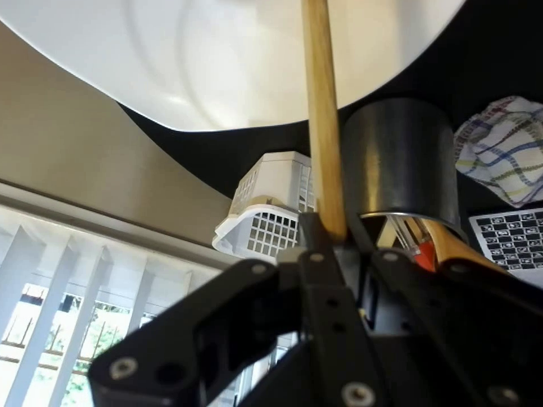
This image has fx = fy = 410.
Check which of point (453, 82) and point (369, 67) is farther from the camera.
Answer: point (453, 82)
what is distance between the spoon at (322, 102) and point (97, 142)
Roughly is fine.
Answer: approx. 25 inches
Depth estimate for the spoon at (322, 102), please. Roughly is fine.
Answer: approx. 7 inches
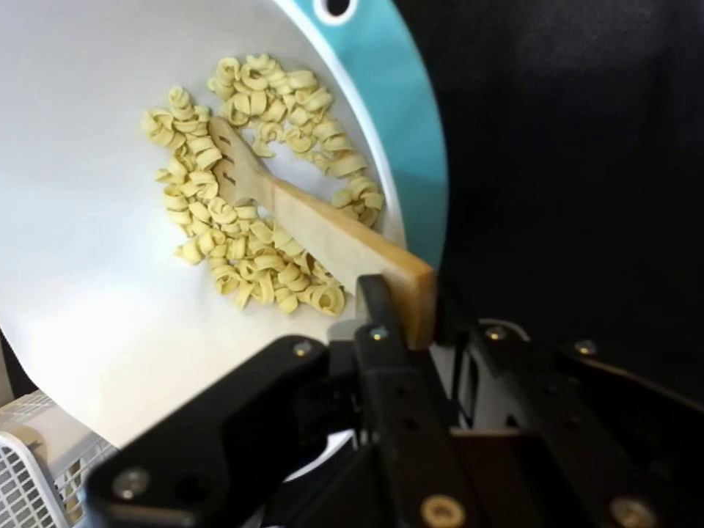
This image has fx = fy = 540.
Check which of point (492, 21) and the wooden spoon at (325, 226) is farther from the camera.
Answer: point (492, 21)
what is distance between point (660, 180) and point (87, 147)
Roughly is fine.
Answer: approx. 14 inches
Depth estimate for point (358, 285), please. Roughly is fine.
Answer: approx. 6 inches
